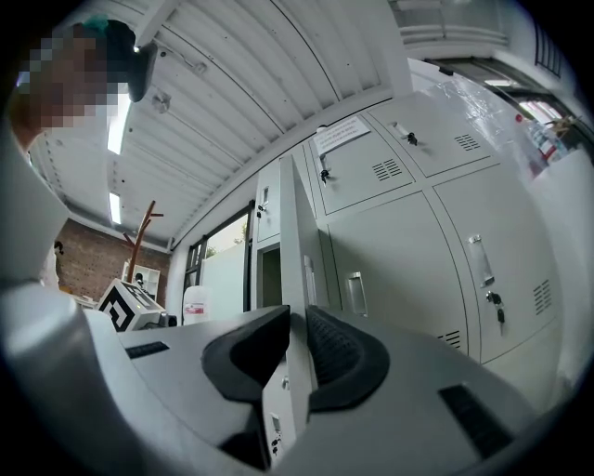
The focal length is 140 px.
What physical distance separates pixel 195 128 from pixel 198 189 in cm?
106.6

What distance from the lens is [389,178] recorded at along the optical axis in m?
0.324

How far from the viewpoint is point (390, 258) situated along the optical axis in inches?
10.67

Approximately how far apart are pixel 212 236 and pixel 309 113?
2.831 meters

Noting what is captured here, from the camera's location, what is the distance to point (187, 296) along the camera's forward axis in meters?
1.112

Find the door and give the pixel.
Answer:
(295, 243)

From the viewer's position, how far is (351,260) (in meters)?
0.320

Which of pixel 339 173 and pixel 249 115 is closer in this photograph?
pixel 339 173

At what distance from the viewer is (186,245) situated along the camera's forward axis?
3.190 meters

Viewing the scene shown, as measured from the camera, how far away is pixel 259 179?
0.708m

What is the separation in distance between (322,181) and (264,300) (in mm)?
464

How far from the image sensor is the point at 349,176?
1.309ft

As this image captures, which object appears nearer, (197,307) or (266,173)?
(266,173)

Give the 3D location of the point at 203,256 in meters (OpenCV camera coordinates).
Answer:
(-2.043, 0.432, 2.682)

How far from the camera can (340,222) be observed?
0.368 m

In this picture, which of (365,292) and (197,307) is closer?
(365,292)

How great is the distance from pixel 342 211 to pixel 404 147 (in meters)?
0.284

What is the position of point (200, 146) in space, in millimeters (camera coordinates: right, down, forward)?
(-1248, -1140, 1385)
